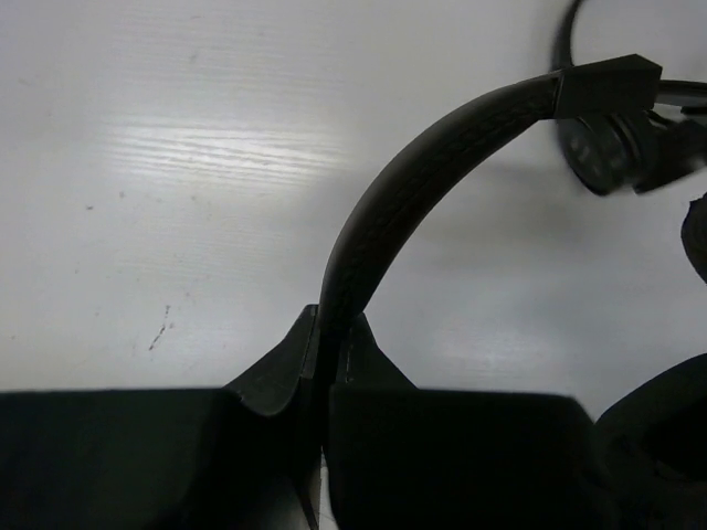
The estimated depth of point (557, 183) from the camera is 13.2 inches.
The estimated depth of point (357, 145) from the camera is 12.5 inches.
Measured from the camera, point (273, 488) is 2.4 inches away.
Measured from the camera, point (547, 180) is 13.1 inches away.
